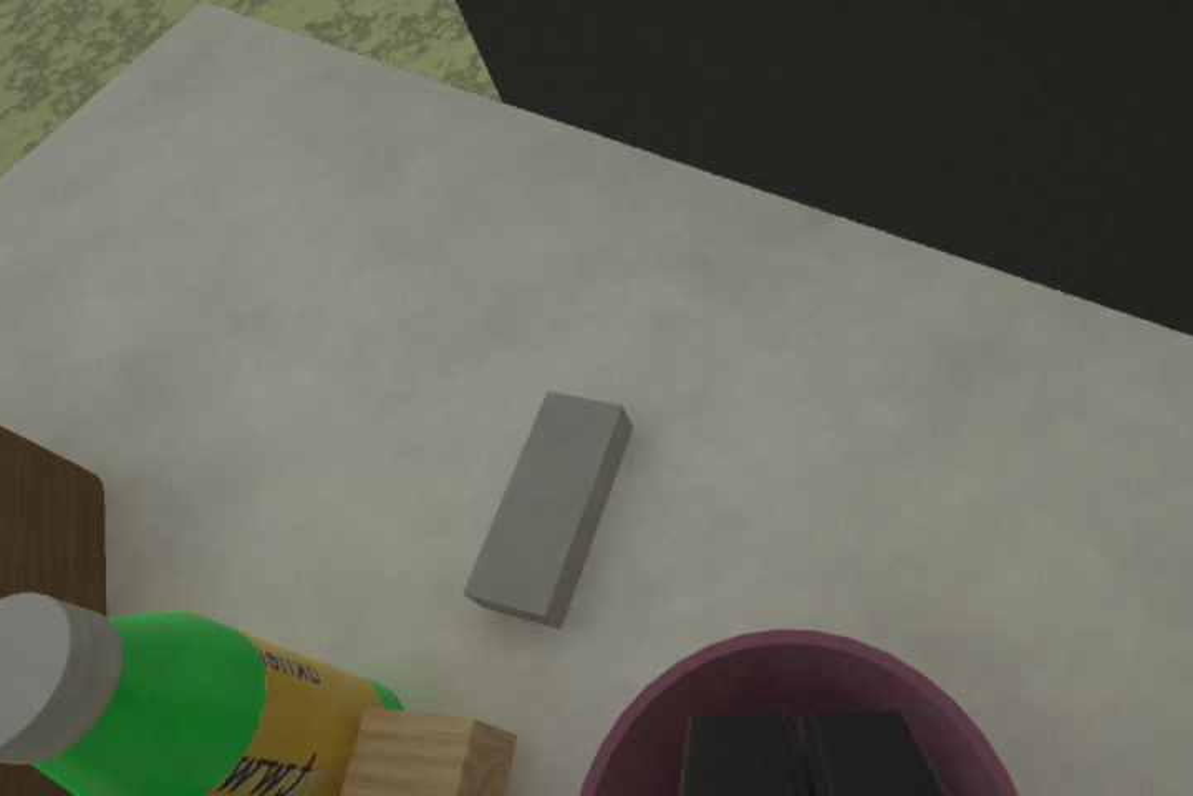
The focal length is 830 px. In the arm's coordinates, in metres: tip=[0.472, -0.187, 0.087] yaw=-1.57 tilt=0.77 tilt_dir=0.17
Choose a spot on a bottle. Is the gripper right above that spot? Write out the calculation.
Bottle: pixel (166, 703)
Spot straight below the gripper: below the image
Error right in the image: about -0.134 m
Error up in the image: about 0.024 m
Image right, in the arm's axes = (cos(yaw), sin(yaw)) = (cos(-1.57), sin(-1.57)) = (0.001, -1.000)
Image up, in the arm's axes = (-sin(yaw), cos(yaw)) = (1.000, 0.001)
Move = error right * image right + error up * image up = -0.134 * (0.001, -1.000) + 0.024 * (1.000, 0.001) = (0.024, 0.134) m
Goal = tip + move = (0.472, -0.187) + (0.024, 0.134) = (0.496, -0.053) m
Length of the move = sqrt(0.024^2 + 0.134^2) = 0.136 m
Lined up (within 0.02 m)? 0.136 >= 0.02, so no
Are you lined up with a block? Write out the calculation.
Block: pixel (428, 757)
Spot straight below the gripper: below the image
Error right in the image: about -0.106 m
Error up in the image: about 0.019 m
Image right, in the arm's axes = (cos(yaw), sin(yaw)) = (cos(-1.57), sin(-1.57)) = (0.001, -1.000)
Image up, in the arm's axes = (-sin(yaw), cos(yaw)) = (1.000, 0.001)
Move = error right * image right + error up * image up = -0.106 * (0.001, -1.000) + 0.019 * (1.000, 0.001) = (0.019, 0.106) m
Goal = tip + move = (0.472, -0.187) + (0.019, 0.106) = (0.491, -0.081) m
Length of the move = sqrt(0.019^2 + 0.106^2) = 0.108 m
Lined up (within 0.02 m)? 0.108 >= 0.02, so no
